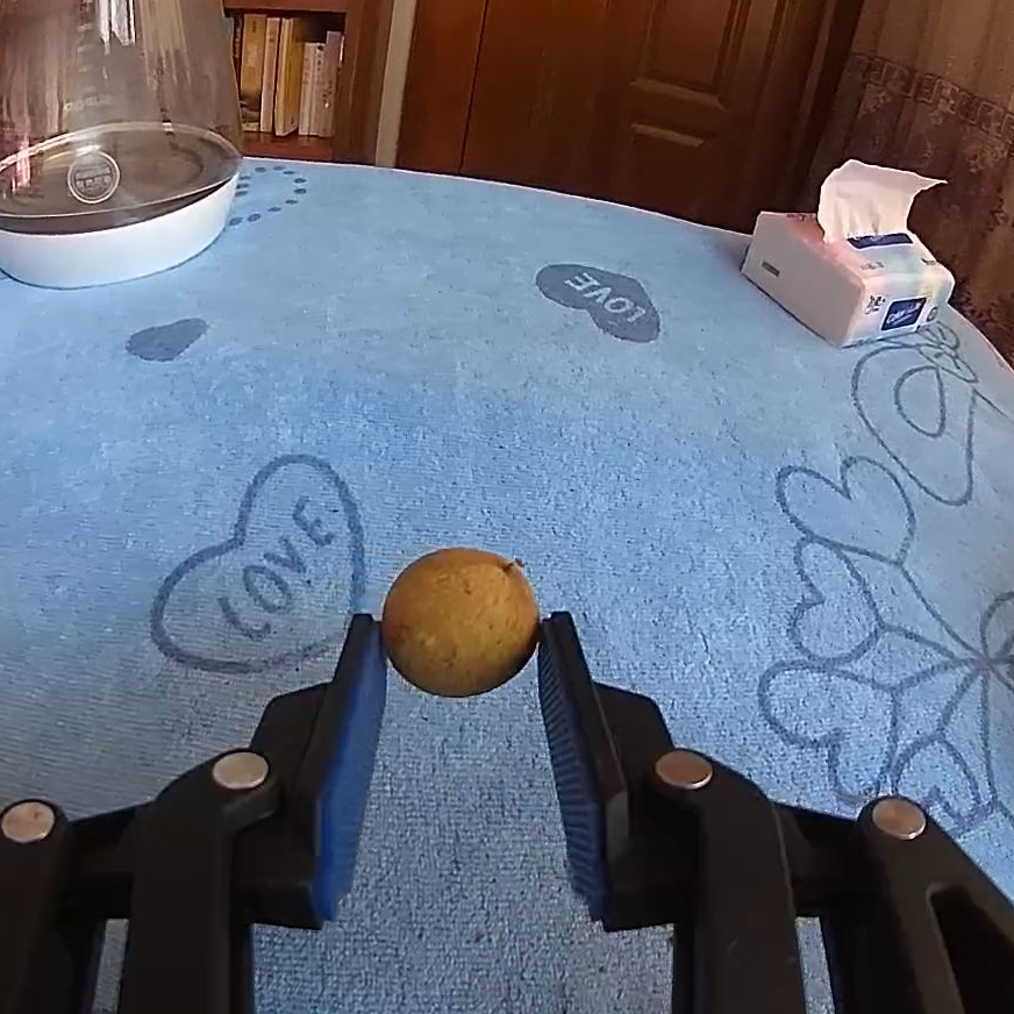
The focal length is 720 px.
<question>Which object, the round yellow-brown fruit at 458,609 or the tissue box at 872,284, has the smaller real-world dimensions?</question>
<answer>the round yellow-brown fruit</answer>
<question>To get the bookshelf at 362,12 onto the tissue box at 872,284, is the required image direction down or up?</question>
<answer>down</answer>
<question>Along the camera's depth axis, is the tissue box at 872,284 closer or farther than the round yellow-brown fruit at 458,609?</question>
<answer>farther</answer>
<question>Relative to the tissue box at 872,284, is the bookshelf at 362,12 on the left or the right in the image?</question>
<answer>left</answer>
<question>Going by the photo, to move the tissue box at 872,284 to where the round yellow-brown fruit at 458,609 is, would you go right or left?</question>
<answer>left</answer>
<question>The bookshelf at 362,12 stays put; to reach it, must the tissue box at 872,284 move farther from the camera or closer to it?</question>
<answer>farther</answer>
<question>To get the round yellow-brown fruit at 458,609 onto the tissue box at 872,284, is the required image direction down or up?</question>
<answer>up</answer>
